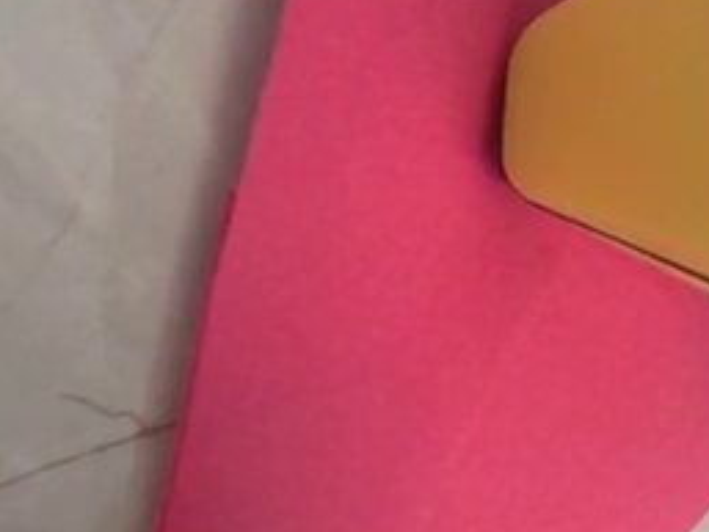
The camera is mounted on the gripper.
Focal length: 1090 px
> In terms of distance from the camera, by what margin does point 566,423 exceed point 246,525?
It's 0.026 m farther away.
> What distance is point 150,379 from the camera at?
Point 150,379 sits about 0.082 m away.
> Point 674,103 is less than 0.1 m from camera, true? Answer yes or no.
Yes.
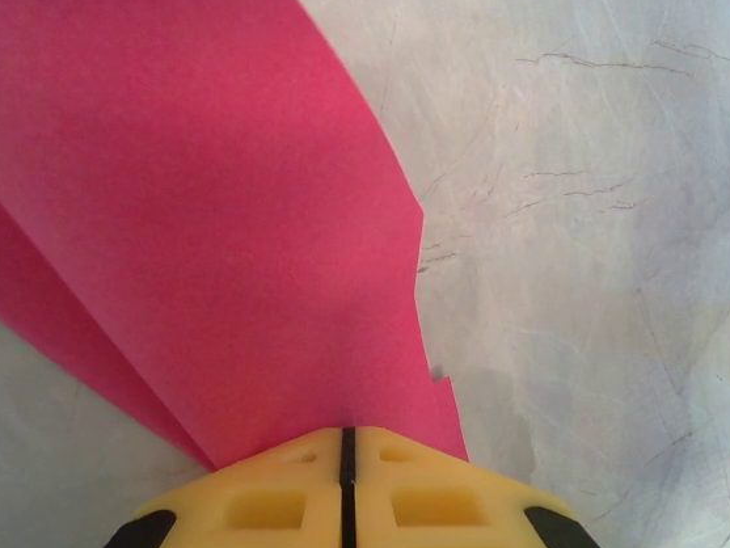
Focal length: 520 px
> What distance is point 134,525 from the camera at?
Point 134,525 sits about 0.060 m away.
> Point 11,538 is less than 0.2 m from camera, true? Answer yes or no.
Yes.
